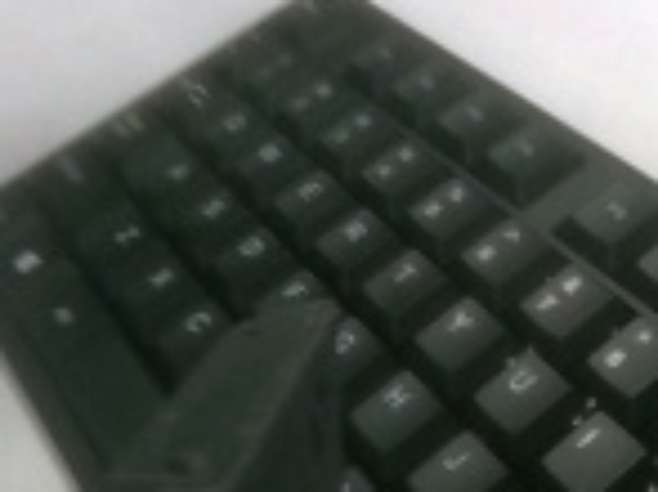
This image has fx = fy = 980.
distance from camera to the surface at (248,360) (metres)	0.090
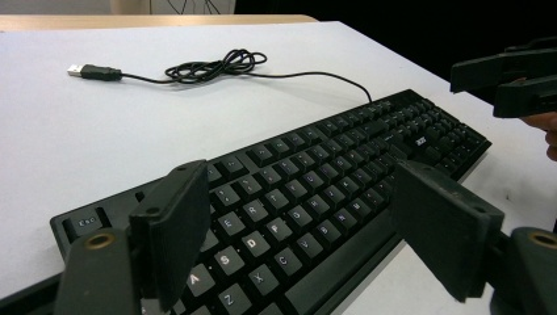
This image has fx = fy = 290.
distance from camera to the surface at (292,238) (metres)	0.181
